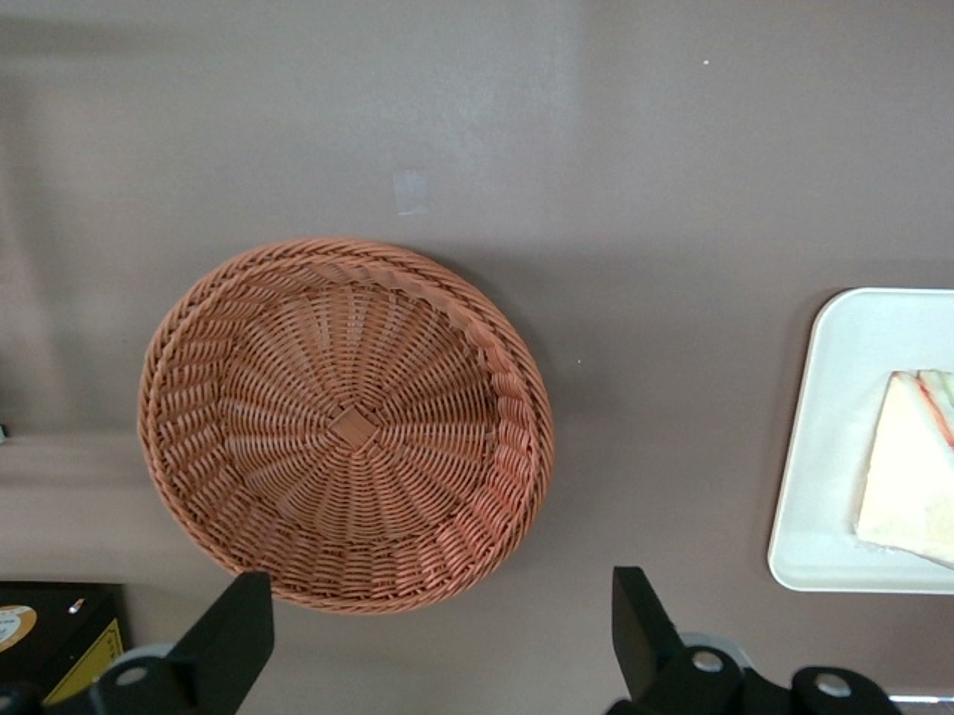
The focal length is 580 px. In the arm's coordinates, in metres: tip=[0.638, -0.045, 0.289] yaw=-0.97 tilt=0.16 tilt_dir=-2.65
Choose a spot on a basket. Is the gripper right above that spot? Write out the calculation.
Basket: at (346, 428)
Going straight down, the gripper lands at: (467, 324)
Error right in the image ≈ -0.098 m
Error up in the image ≈ -0.089 m
Image right, in the arm's axes = (cos(yaw), sin(yaw)) = (cos(-0.97), sin(-0.97)) = (0.565, -0.825)
Image up, in the arm's axes = (-sin(yaw), cos(yaw)) = (0.825, 0.565)
Move = error right · image right + error up · image up = -0.098 · (0.565, -0.825) + (-0.089) · (0.825, 0.565) = (-0.129, 0.031) m
Goal = tip + move = (0.638, -0.045) + (-0.129, 0.031) = (0.509, -0.014) m
Length of the move = √((-0.129)² + 0.031²) = 0.133 m
Lined up (within 0.02 m)? 0.133 ≥ 0.02, so no
